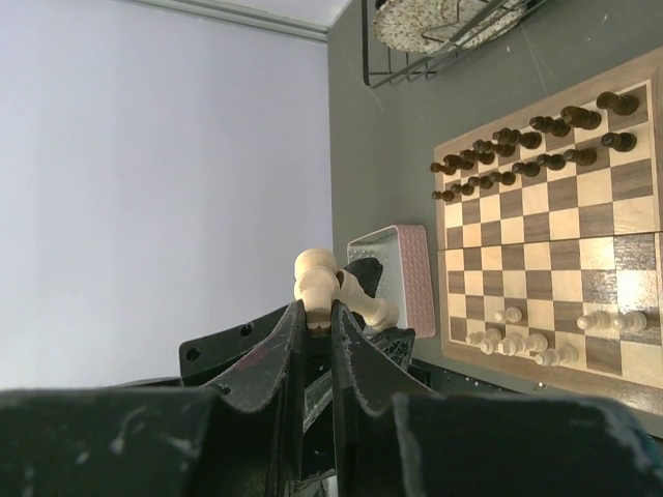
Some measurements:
7 in: is the spot at pixel (543, 266) farther than that from the camera?

yep

Which of the spot at pixel (110, 347) and the spot at pixel (402, 325) is the camera farther from?

spot at pixel (110, 347)

depth from camera for the spot at pixel (578, 331)
Answer in inches. Digits only.

14.6

Say which is more distant from the camera: the spot at pixel (538, 241) or the spot at pixel (507, 61).

spot at pixel (507, 61)

Tell me if the spot at pixel (383, 21) is nearer to the camera than 10 in.

nope

